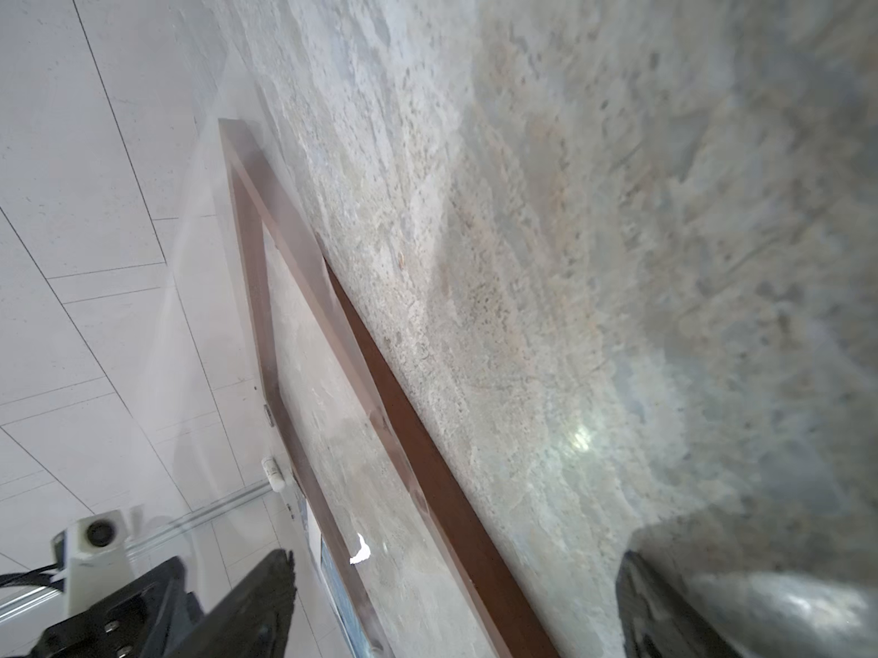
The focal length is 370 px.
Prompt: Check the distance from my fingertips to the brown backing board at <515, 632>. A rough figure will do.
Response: approx. 3 in

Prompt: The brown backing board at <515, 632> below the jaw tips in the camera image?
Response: yes

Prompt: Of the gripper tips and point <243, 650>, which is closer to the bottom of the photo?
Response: point <243, 650>

